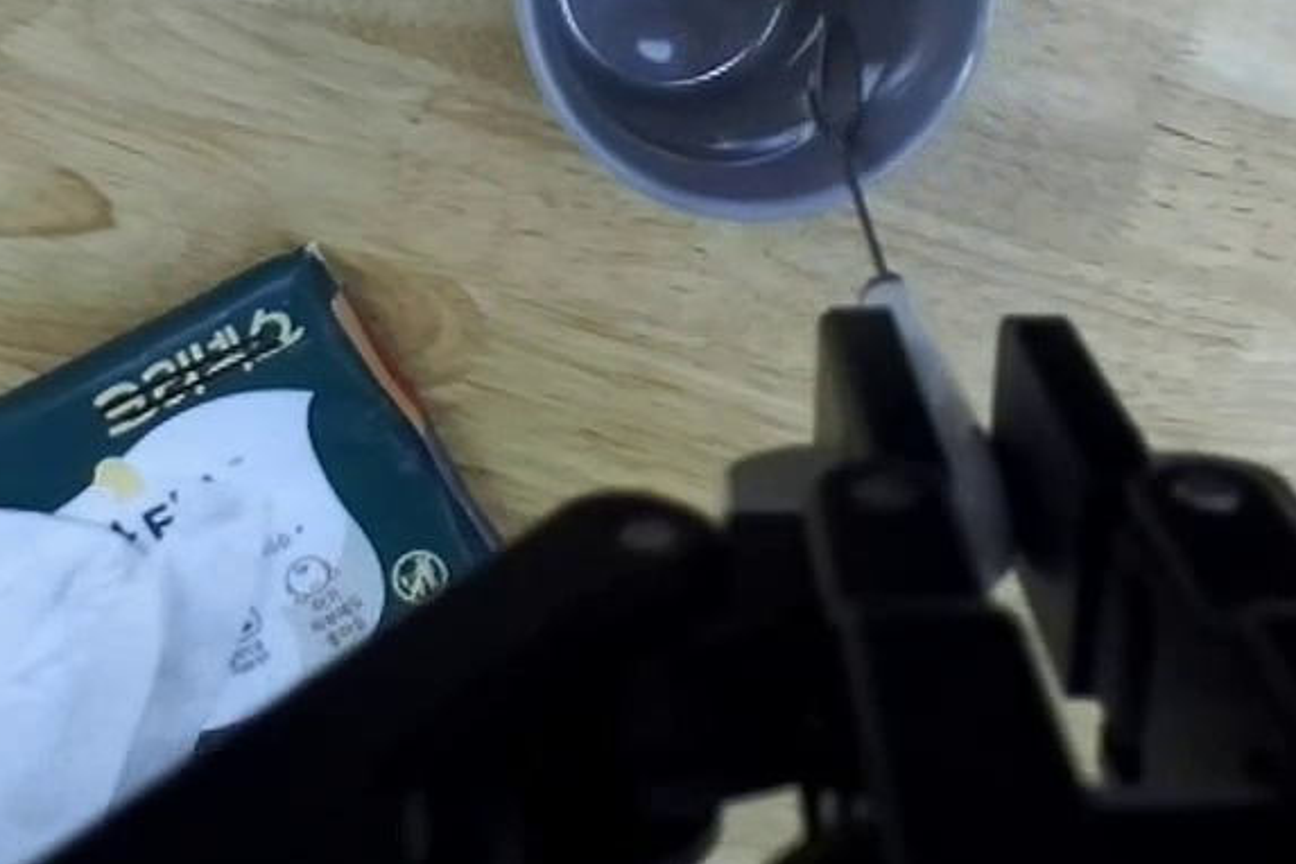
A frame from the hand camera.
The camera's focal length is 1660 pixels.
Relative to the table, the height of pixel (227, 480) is 28 millimetres.
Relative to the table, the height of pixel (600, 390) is 0 millimetres.
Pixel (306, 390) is 28 millimetres above the table.
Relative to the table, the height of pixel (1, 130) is 0 millimetres.
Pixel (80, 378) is 22 millimetres above the table.
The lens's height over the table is 413 millimetres.
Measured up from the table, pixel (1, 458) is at 23 millimetres.
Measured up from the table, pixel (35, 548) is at 29 millimetres.
